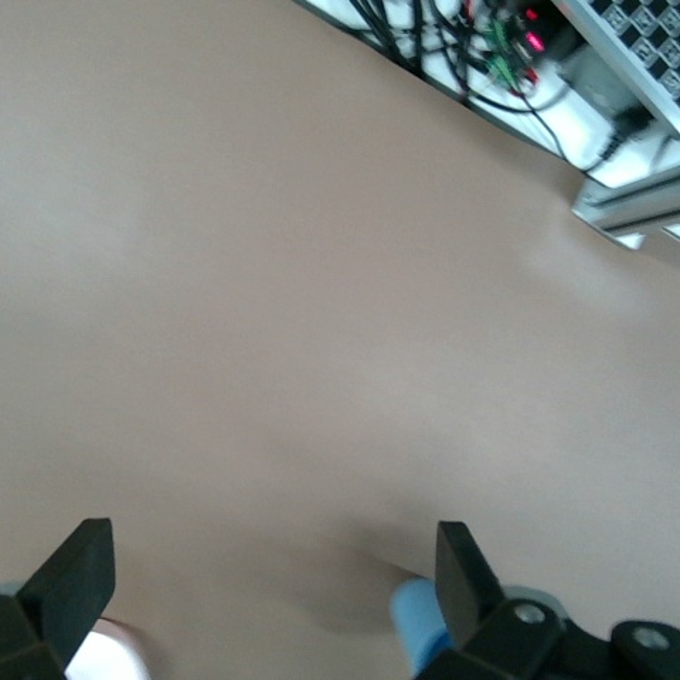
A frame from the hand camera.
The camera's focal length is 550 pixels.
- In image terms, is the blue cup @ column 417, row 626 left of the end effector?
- no
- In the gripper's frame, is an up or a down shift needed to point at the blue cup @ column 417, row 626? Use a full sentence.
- In the tool frame, pointing straight at the blue cup @ column 417, row 626 requires the gripper to move down.
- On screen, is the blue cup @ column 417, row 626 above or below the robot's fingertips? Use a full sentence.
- The blue cup @ column 417, row 626 appears below the robot's fingertips in the photo.
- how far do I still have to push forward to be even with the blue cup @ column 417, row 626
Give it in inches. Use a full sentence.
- The remaining forward travel before the fingers are even with the blue cup @ column 417, row 626 is 11.2 inches.
